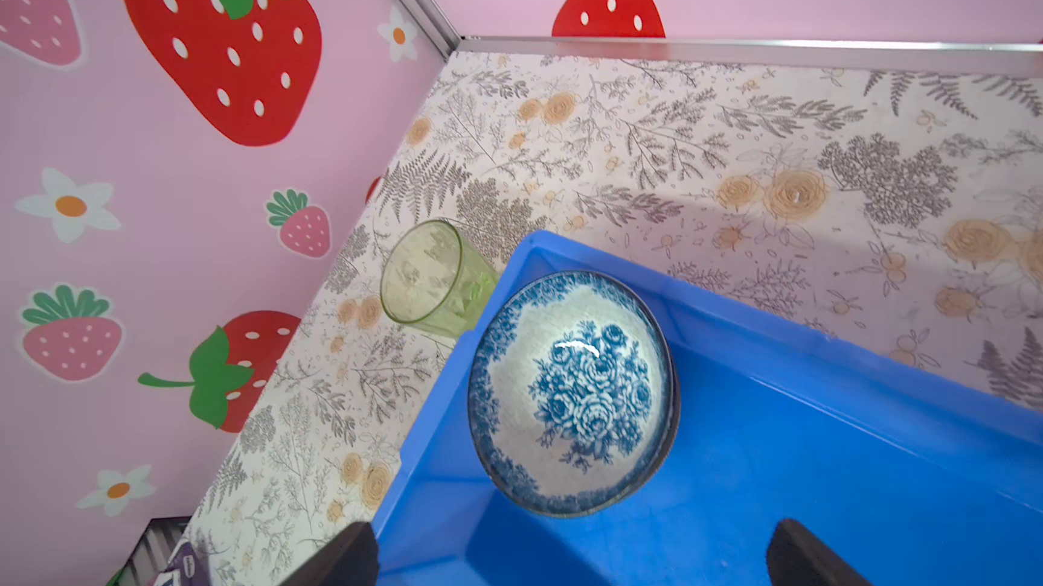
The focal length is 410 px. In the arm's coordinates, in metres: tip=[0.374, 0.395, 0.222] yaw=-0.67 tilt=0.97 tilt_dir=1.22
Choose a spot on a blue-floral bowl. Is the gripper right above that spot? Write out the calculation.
Blue-floral bowl: at (574, 393)
Where the gripper would land: (699, 525)
Offset right in the image: about -0.059 m
Offset up in the image: about 0.072 m
Image right, in the arm's axes = (cos(yaw), sin(yaw)) = (cos(-0.67), sin(-0.67)) = (0.784, -0.621)
Image up, in the arm's axes = (-sin(yaw), cos(yaw)) = (0.621, 0.784)
Move = offset right * image right + offset up * image up = -0.059 * (0.784, -0.621) + 0.072 * (0.621, 0.784) = (-0.002, 0.093) m
New position = tip + move = (0.374, 0.395) + (-0.002, 0.093) = (0.372, 0.488) m
Distance to move = sqrt((-0.002)^2 + 0.093^2) = 0.093 m
Lined up (within 0.02 m)? 0.093 >= 0.02, so no
